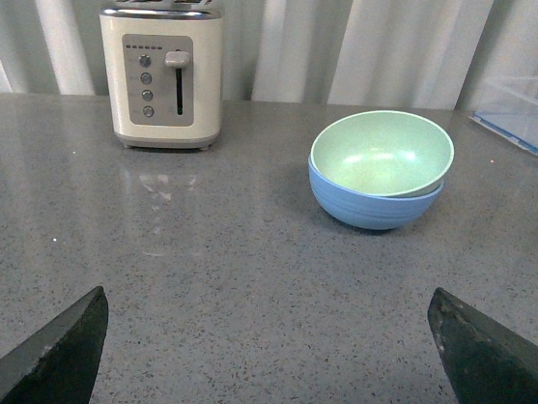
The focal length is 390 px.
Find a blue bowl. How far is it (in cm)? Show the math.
Location: (356, 209)
Opposite edges: (311, 188), (426, 209)
Size in pixels = √((426 − 311)² + (209 − 188)²) = 117 px
Real size ≈ 11.0 cm
Distance = focal length × real size ÷ size in pixels = 390 × 11.0 ÷ 117 = 36.7 cm
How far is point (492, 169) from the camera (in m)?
0.543
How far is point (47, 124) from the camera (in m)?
0.629
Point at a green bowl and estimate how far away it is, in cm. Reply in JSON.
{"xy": [386, 152], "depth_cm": 43.8}
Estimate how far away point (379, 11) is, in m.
0.686
